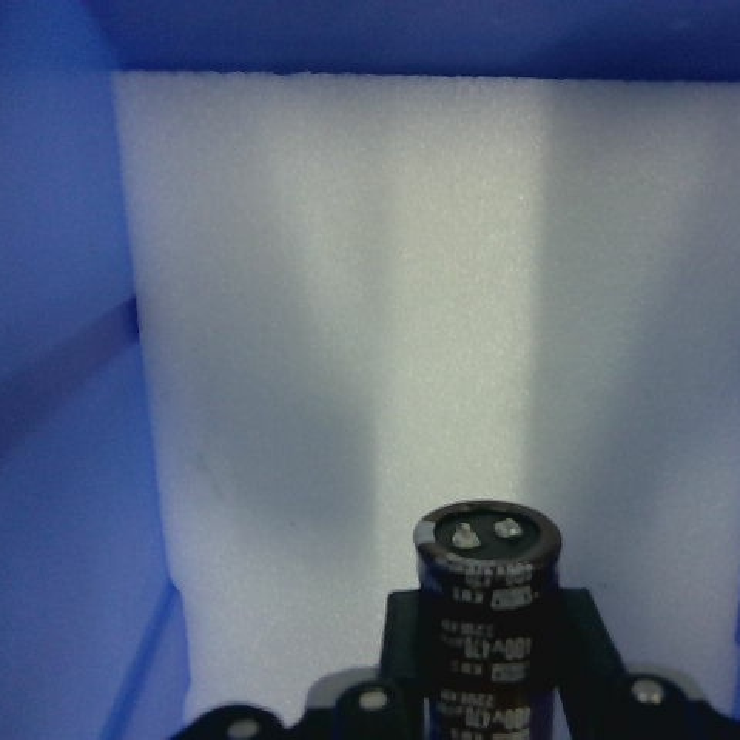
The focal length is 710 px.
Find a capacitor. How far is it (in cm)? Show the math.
Pixel: (487, 554)
Opposite edges: (423, 620), (552, 620)
Size in the image = 552 - 423 = 129 px
True size ~ 2.6 cm
Distance = focal length * true size / size in the image = 710 * 2.6 / 129 = 14.3 cm
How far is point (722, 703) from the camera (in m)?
0.254
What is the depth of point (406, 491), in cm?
21.8
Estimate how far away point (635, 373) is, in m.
0.216
